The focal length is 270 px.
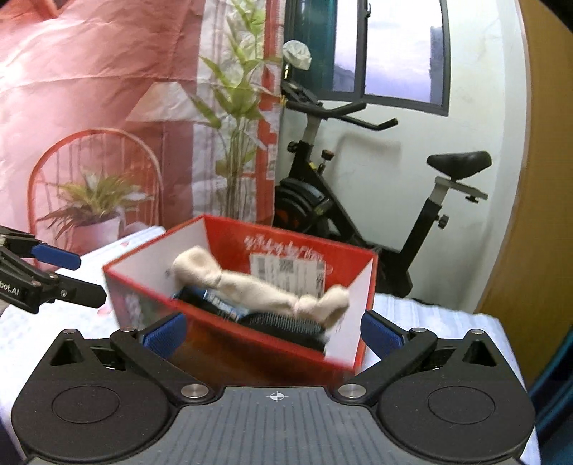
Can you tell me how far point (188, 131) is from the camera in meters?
0.723

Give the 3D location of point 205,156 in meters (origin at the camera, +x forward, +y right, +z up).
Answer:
(0.807, -0.226, 0.300)

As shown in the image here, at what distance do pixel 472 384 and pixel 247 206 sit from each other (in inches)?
39.71

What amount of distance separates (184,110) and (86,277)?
537mm

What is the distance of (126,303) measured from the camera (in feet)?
0.904

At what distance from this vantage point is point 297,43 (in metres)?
1.216

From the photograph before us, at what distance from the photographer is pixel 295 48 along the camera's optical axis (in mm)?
1214

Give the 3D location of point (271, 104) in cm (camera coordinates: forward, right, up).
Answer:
(91.9, -1.2, 55.5)

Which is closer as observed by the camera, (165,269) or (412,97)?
(165,269)

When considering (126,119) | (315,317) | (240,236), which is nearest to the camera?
(315,317)

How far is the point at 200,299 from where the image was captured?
0.334m

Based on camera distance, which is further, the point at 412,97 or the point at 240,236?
the point at 412,97

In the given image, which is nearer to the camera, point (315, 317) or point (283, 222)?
point (315, 317)

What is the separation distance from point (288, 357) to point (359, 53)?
5.039ft

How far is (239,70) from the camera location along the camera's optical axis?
75.9 centimetres

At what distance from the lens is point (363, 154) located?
1187 millimetres

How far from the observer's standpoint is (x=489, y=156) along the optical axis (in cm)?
59.2

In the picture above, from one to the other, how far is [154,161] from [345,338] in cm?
68.5

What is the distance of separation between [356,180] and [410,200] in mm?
290

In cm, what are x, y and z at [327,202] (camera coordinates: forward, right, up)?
(108.0, 21.4, 19.3)

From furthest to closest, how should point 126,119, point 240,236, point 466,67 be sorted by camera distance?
point 466,67, point 126,119, point 240,236

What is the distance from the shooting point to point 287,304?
34.0cm

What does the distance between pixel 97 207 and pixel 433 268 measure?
4.400 feet
